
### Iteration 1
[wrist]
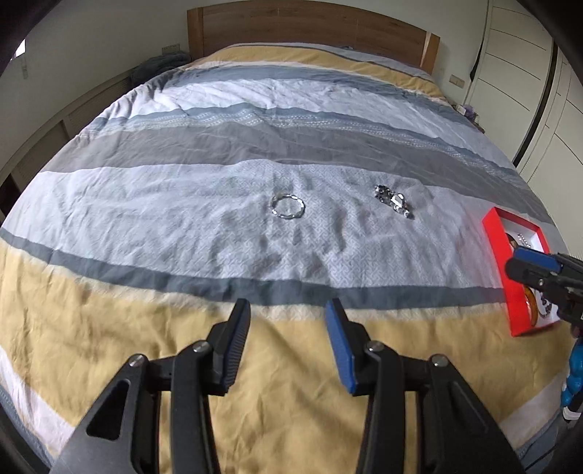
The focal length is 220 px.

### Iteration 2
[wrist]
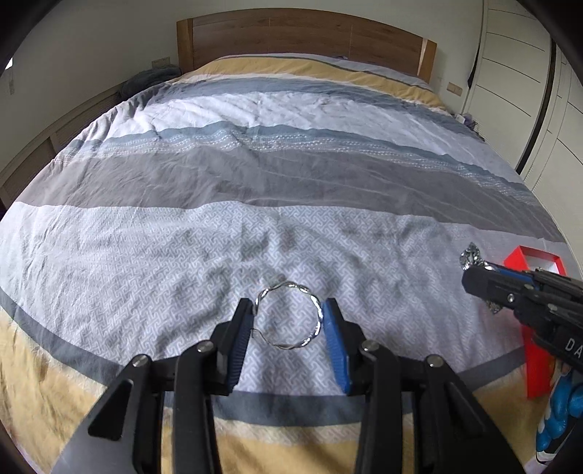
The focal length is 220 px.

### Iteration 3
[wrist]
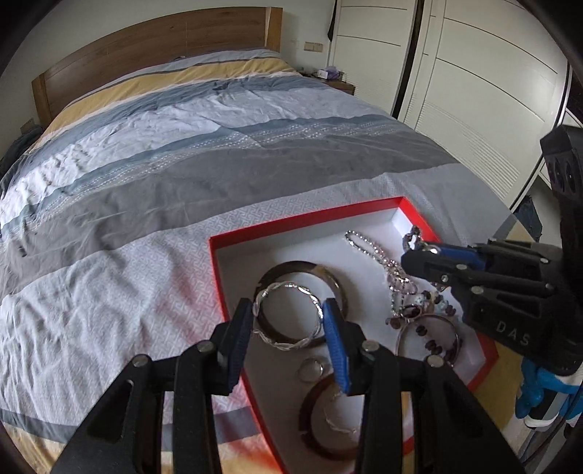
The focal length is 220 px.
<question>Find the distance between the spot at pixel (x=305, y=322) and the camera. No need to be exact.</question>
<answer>roughly 0.17 metres</answer>
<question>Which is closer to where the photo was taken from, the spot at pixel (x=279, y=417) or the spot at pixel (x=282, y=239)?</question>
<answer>the spot at pixel (x=279, y=417)</answer>
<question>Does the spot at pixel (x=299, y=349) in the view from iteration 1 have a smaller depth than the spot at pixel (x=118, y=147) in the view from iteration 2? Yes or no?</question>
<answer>yes</answer>
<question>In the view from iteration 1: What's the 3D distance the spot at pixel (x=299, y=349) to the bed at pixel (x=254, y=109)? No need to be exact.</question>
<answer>roughly 0.48 metres</answer>
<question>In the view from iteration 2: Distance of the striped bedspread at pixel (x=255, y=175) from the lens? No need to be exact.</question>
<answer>roughly 0.27 metres</answer>
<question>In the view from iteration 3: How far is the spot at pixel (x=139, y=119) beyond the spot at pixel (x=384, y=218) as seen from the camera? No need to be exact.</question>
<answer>roughly 0.23 metres</answer>
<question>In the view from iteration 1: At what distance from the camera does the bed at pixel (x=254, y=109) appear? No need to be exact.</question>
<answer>roughly 0.43 metres</answer>
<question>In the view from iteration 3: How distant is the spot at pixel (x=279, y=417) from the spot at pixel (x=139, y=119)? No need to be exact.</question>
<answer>roughly 0.74 metres</answer>
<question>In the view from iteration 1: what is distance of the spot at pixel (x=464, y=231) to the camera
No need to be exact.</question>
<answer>roughly 0.25 metres</answer>
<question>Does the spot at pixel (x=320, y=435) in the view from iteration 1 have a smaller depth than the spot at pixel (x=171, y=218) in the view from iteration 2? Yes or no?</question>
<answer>yes</answer>
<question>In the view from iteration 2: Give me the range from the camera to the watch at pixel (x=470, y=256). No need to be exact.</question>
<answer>roughly 0.12 metres</answer>
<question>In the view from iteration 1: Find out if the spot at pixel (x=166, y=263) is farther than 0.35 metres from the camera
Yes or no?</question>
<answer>no</answer>
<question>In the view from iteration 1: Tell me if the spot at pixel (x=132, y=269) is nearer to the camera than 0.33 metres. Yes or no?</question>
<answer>yes</answer>
